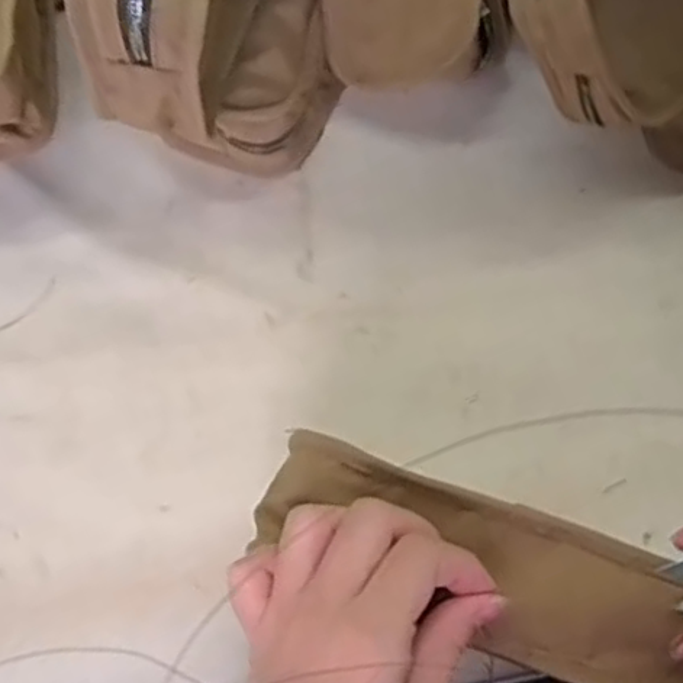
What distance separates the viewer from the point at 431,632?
29.8cm

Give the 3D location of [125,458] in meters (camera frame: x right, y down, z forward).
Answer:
(-0.103, 0.058, 0.426)

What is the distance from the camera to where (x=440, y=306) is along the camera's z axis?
0.454 metres

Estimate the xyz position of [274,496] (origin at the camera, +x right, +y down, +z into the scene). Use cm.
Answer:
(-2.5, 6.1, 33.6)

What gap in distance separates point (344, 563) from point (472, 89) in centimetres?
31.3

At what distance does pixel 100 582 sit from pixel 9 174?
0.225m

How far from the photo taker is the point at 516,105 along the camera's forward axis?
1.634ft

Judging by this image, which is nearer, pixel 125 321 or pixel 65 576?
pixel 65 576

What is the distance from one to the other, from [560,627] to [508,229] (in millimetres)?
229

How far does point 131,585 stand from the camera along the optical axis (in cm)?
40.0

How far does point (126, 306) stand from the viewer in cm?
45.4

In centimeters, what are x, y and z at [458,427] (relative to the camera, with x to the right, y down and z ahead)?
(5.9, 4.3, 42.5)

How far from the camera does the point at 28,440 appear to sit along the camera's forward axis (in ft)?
1.401

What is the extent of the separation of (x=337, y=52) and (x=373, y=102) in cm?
3.7

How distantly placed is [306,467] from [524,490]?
0.128m

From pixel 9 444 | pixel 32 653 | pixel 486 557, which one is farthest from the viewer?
pixel 9 444

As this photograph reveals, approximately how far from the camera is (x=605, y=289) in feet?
1.499

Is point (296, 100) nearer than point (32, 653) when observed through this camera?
No

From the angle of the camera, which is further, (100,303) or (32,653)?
(100,303)

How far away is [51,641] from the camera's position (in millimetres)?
390

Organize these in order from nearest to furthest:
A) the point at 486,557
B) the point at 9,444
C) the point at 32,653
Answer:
the point at 486,557 → the point at 32,653 → the point at 9,444

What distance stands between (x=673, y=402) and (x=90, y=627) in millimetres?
298

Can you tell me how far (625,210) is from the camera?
0.474 metres
